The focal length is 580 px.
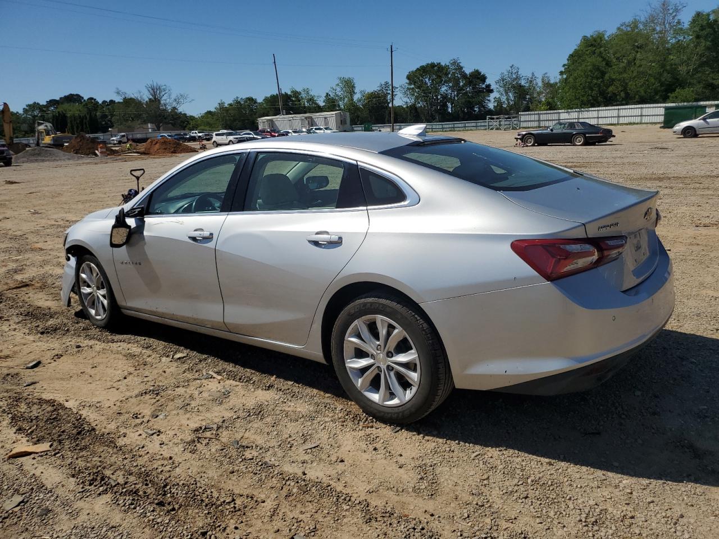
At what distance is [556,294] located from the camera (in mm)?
2766

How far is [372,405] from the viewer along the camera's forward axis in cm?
344

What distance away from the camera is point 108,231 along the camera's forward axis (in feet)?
16.2

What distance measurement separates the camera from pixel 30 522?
272cm

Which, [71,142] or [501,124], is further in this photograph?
[501,124]

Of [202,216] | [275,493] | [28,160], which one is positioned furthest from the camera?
[28,160]

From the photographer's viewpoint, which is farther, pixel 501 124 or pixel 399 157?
pixel 501 124

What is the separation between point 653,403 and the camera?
3504 mm

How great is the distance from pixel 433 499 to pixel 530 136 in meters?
31.6

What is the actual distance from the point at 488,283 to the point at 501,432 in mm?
994

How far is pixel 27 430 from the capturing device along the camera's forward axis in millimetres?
3578

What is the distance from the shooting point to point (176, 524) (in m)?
2.68

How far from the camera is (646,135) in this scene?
118ft

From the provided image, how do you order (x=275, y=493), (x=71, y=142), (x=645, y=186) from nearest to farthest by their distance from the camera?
(x=275, y=493)
(x=645, y=186)
(x=71, y=142)

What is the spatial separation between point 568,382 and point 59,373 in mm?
3671

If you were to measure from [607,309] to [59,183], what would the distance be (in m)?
23.1

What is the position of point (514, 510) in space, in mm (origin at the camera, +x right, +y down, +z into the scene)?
(713, 1106, 2674)

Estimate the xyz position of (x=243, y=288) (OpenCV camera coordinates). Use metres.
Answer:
(-0.78, 0.13, 3.90)

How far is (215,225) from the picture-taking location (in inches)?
161

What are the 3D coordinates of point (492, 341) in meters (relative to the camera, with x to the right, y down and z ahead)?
(0.67, 0.37, 2.94)

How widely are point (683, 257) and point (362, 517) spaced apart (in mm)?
5487

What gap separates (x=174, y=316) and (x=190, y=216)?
793 mm
